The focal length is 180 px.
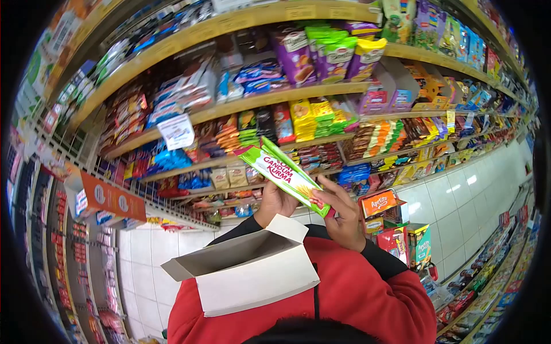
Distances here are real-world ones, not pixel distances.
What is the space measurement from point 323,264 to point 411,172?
126.9 centimetres

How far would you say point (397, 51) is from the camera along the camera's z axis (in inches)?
10.72

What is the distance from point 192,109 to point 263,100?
177 millimetres

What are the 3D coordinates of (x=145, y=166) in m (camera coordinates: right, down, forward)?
(-0.557, -0.012, 0.586)

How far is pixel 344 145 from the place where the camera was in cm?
69.7

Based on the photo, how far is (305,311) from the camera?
0.17 metres

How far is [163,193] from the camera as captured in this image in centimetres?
77.7

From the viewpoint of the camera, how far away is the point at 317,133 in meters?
0.52

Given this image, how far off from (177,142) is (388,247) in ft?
2.68

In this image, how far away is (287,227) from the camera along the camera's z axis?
20.7cm

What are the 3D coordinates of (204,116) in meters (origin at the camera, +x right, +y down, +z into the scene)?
(-0.186, -0.132, 0.404)

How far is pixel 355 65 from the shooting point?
30.7 centimetres

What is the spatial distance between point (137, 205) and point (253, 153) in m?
0.56

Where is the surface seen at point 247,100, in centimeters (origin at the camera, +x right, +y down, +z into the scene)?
(-7.2, -16.1, 39.1)

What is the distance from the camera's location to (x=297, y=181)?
0.30 meters

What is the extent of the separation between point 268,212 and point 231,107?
26.0 cm

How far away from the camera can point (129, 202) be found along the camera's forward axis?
470 millimetres
